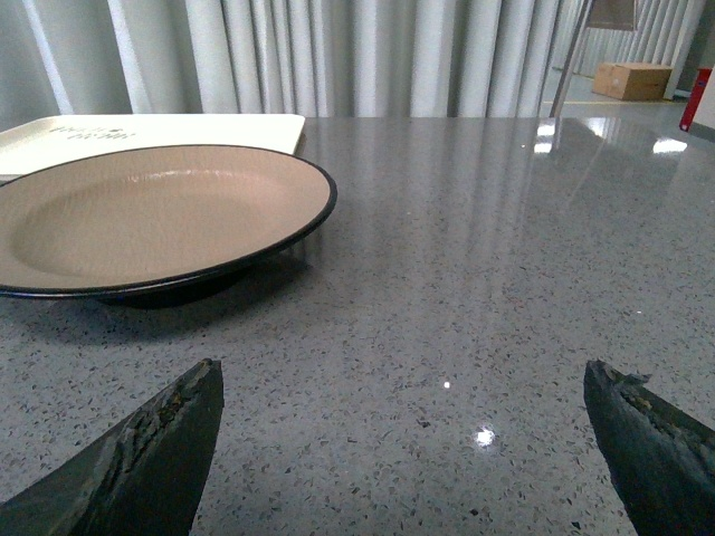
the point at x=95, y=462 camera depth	67 millimetres.
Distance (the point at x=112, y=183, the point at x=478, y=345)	293 millimetres.
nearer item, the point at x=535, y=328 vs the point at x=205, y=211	The point at x=535, y=328.
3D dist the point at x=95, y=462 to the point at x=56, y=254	254 millimetres.
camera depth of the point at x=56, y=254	271 millimetres.
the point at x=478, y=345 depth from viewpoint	228 millimetres.
